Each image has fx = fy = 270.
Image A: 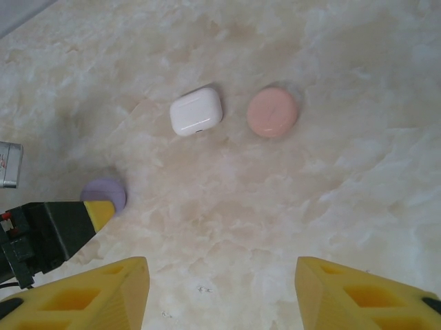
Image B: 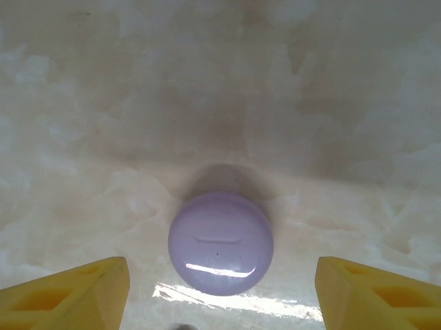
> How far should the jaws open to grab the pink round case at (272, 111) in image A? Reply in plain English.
Maybe 48 mm.
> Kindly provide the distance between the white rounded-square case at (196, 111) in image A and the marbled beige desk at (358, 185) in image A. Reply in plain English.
173 mm or so.
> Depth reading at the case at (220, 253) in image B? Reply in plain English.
121 mm.
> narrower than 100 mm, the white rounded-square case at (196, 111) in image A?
yes
